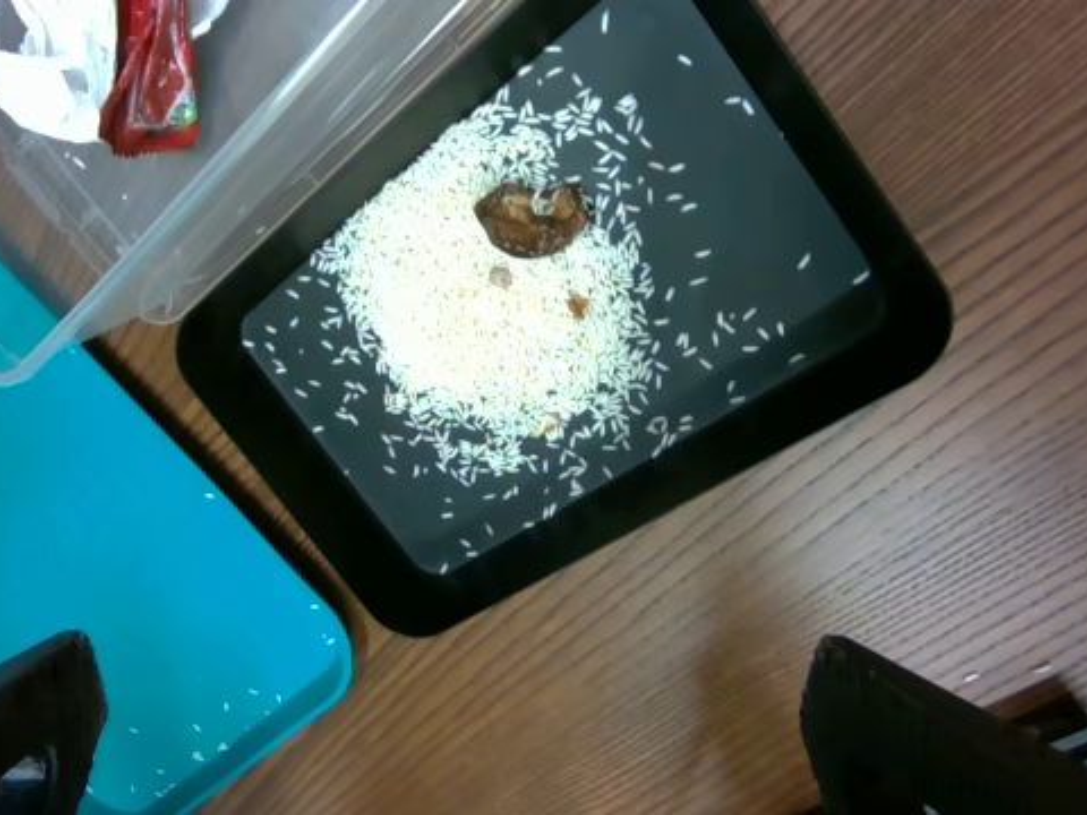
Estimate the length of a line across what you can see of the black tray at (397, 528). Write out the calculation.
Real size: about 28.4 cm
Edges: (273, 487), (827, 118)
Size in pixels = sqrt((827 - 273)^2 + (487 - 118)^2) = 666 px
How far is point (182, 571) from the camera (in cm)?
42.7
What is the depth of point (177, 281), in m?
0.336
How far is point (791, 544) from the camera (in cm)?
32.6
